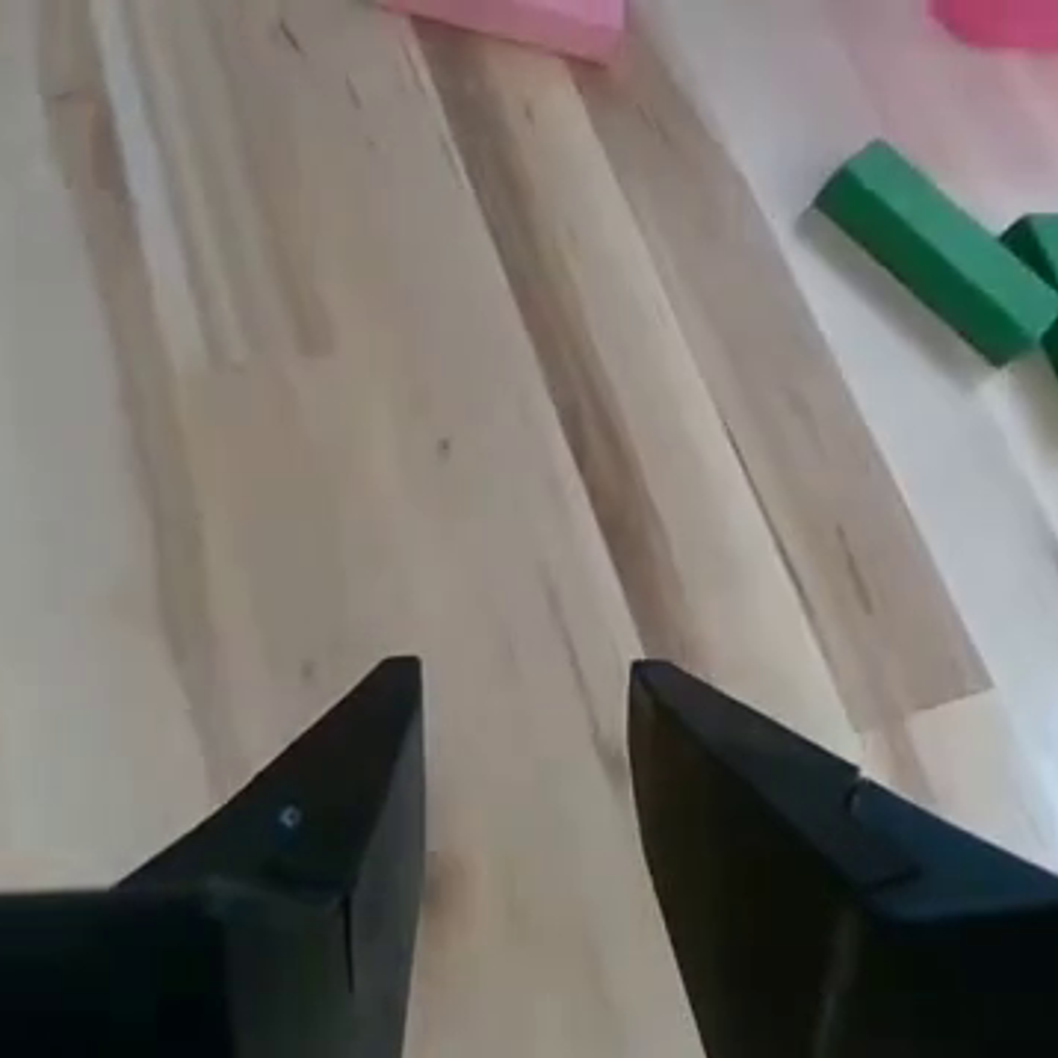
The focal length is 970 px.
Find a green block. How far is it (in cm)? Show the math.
Pixel: (885, 202)
Edge pixels: (842, 166), (1039, 340)
Span in the image = √((1039 - 842)² + (340 - 166)²) = 263 px
Actual span ≈ 7.4 cm
Depth = focal length · actual span / span in the image = 970 · 7.4 / 263 = 27.3 cm
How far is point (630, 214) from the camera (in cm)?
26.8
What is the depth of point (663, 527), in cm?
22.9
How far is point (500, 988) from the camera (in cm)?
17.9
